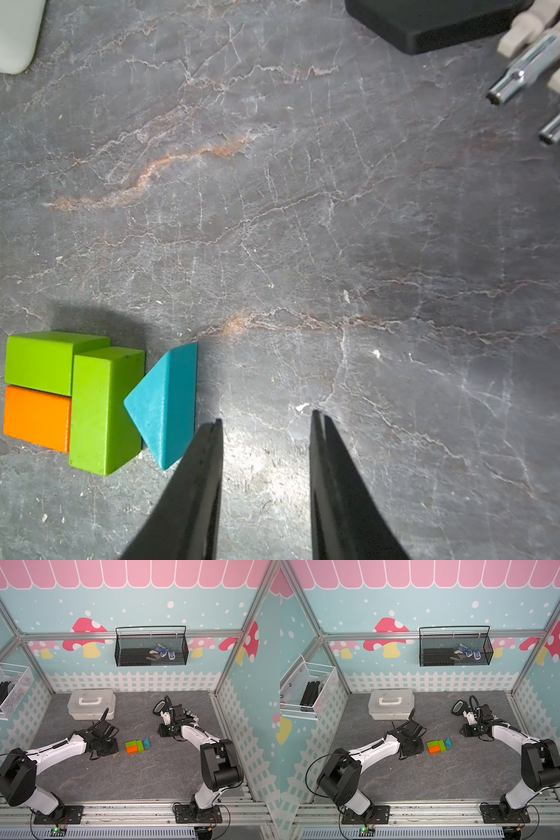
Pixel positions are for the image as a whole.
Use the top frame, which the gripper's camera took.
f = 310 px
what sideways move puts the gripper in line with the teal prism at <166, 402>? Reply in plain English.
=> The off-center distance of the teal prism at <166, 402> from the gripper centerline is 54 mm left.
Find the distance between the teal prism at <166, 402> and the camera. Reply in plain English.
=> The distance from the camera to the teal prism at <166, 402> comes out to 168 mm.
